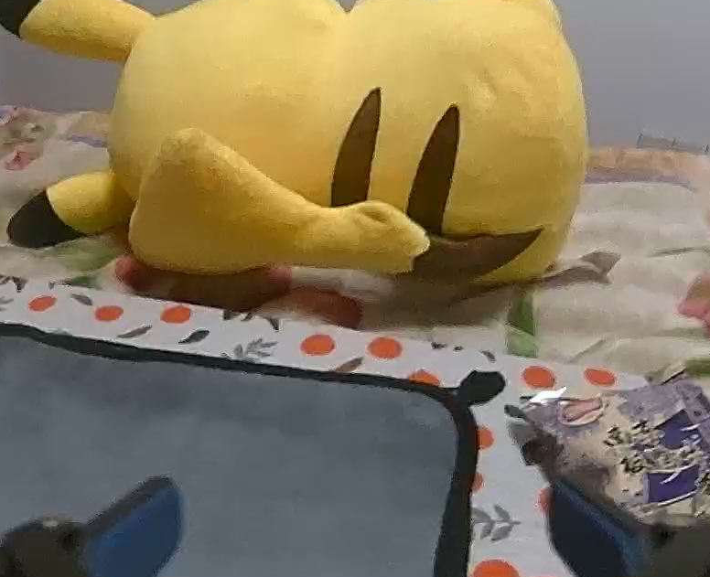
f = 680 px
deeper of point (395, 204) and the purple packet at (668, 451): point (395, 204)
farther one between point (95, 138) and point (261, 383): point (95, 138)
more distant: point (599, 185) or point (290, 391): point (599, 185)
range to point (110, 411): 34 cm
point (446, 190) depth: 46 cm
